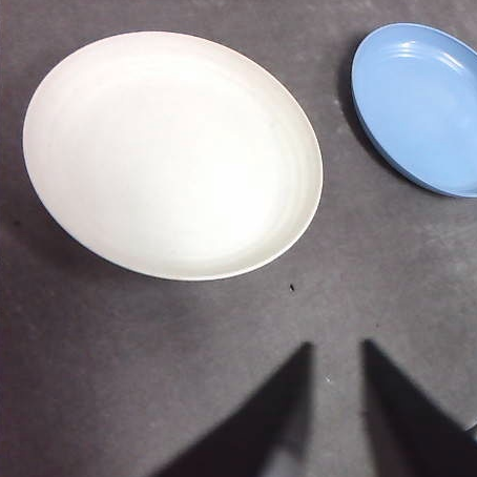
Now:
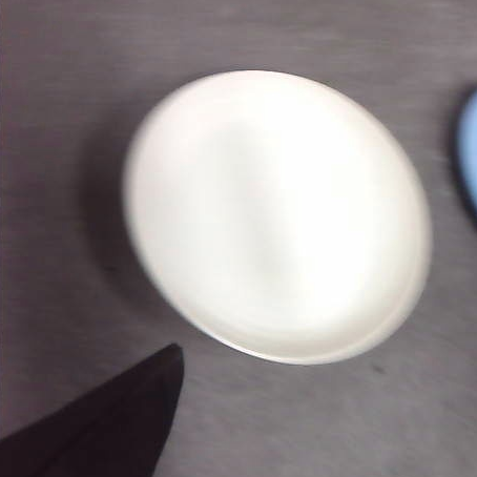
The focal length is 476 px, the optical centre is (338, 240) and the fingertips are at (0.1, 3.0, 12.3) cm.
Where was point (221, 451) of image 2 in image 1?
[143, 372]
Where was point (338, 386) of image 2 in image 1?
[255, 305]
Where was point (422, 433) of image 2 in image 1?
[339, 336]
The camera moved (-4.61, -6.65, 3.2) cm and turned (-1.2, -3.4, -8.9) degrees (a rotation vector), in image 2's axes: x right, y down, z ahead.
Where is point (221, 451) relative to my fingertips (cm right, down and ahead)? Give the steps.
Same point in image 1: (143, 372)
Lens distortion: small
With the camera's turn undone = (143, 372) rotated by (1.2, 3.4, 8.9) degrees = (159, 330)
Shift in y = 330 - 451 = -121 px
Pixels from centre = 330 - 240 = 90 px
Depth = (focal length · move down - pixels from centre · move ahead) / shift = (476 · (-6.65) - 90 · 3.2) / (-121) = (-3165.4 - 288) / (-121) = -3453.4 / (-121) = 28.5 cm
Right of the camera = (x - centre x) · depth / focal length = (221 - 338) · 28.5 / 476 = -7.0 cm
Down from the camera = (y - centre y) · depth / focal length = (451 - 240) · 28.5 / 476 = 12.6 cm
Offset = (right, down, depth) - fingertips = (-7.0, 12.6, 28.5) - (0.1, 3.0, 12.3) = (-7.1, 9.6, 16.2) cm
Between the fingers? no
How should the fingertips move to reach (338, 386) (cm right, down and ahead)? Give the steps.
Same point in image 1: (255, 305)
Lens distortion: small
With the camera's turn undone = (255, 305) rotated by (1.2, 3.4, 8.9) degrees = (276, 283)
Shift in y = 283 - 386 = -103 px
Pixels from centre = 283 - 240 = 43 px
Depth = (focal length · move down - pixels from centre · move ahead) / shift = (476 · (-6.65) - 43 · 3.2) / (-103) = (-3165.4 - 137.6) / (-103) = -3303 / (-103) = 32.1 cm
Right of the camera = (x - centre x) · depth / focal length = (338 - 338) · 32.1 / 476 = 0.0 cm
Down from the camera = (y - centre y) · depth / focal length = (386 - 240) · 32.1 / 476 = 9.8 cm
Offset = (right, down, depth) - fingertips = (0.0, 9.8, 32.1) - (0.1, 3.0, 12.3) = (-0.1, 6.8, 19.8) cm
Between the fingers? no
